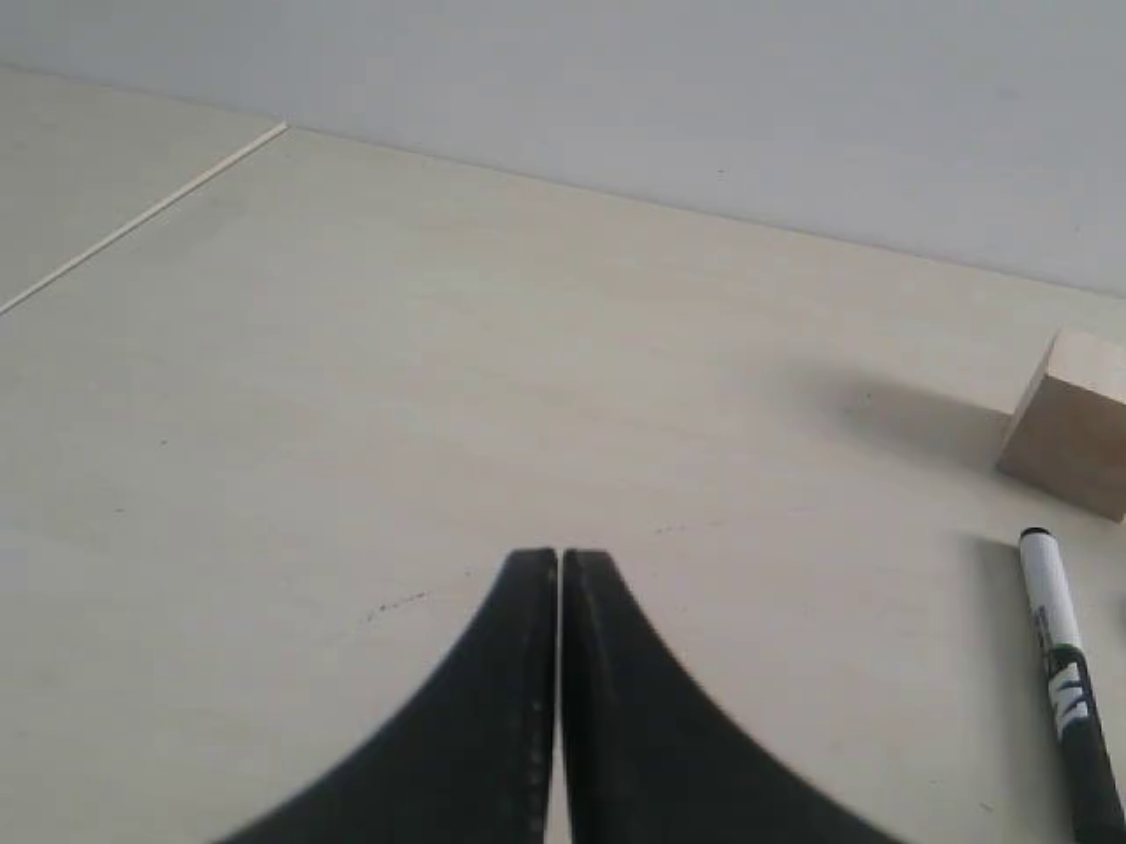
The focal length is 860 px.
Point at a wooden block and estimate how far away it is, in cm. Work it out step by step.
Location: (1065, 438)
Edge pixels: (1057, 494), (1114, 344)
Apparent size = √((1114 - 1057)² + (494 - 344)²) = 160 px
True size ≈ 8.1 cm
Depth = focal length × true size / apparent size = 860 × 8.1 / 160 = 43.5 cm
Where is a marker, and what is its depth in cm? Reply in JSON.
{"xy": [1077, 751], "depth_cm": 30.0}
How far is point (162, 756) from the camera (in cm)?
27.1
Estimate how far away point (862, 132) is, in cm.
61.0
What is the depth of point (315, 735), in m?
0.28
